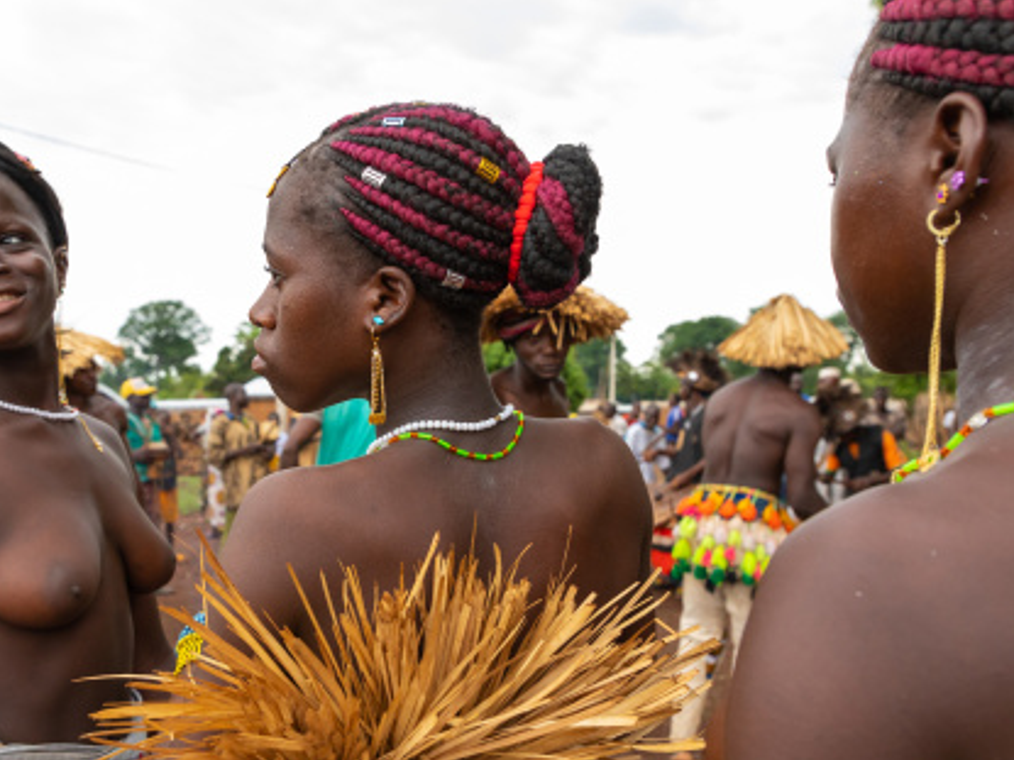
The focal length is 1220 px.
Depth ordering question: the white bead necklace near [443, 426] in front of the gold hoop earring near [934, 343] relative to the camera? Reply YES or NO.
NO
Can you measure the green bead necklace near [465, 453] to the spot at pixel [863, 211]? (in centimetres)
38.3 centimetres
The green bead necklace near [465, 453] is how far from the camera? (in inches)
40.0 inches
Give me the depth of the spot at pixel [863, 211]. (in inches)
29.7 inches
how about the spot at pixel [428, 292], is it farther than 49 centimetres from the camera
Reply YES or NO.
YES
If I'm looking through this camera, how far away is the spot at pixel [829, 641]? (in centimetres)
64.4 centimetres
